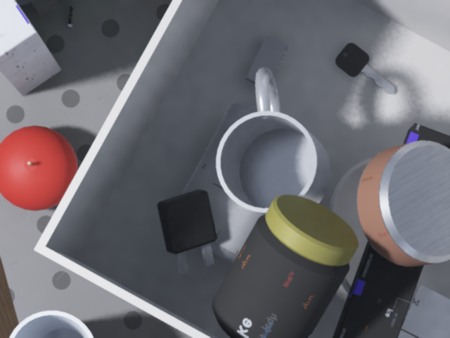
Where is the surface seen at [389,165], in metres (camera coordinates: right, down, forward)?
(0.112, -0.003, 1.116)

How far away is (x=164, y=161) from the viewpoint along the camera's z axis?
1308 millimetres

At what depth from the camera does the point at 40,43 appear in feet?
3.89

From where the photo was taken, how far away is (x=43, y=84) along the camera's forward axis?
131.7cm

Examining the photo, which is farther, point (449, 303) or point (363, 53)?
point (363, 53)

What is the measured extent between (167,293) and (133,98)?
225 mm

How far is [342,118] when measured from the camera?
1311mm

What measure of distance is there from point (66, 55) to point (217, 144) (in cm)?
15.7

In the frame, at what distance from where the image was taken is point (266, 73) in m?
1.17

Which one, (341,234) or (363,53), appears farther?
(363,53)

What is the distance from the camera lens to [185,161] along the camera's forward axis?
1308 mm

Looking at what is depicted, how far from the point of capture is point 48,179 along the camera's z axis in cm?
125.3

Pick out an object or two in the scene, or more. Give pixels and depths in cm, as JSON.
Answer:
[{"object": "plug", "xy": [188, 226], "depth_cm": 120.3}, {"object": "jar", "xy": [285, 271], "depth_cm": 108.7}]

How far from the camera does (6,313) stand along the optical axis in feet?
7.14

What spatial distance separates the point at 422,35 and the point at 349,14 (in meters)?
0.06

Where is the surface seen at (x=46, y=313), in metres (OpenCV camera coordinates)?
(-0.131, 0.106, 1.207)

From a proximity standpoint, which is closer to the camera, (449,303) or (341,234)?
(341,234)

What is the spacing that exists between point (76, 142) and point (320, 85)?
0.20 metres
